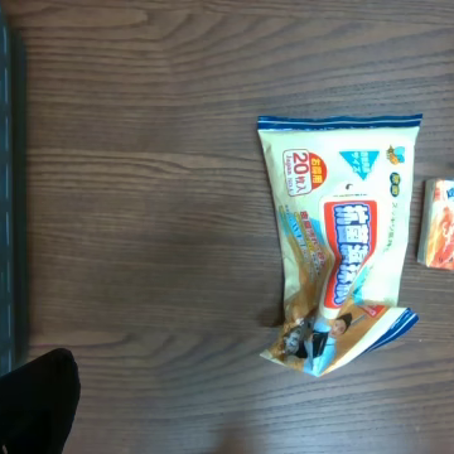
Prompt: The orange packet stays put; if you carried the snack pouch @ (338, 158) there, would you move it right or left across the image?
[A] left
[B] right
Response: B

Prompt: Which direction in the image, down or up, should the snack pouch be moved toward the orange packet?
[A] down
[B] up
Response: A

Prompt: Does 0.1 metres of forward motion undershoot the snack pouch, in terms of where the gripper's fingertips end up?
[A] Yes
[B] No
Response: A

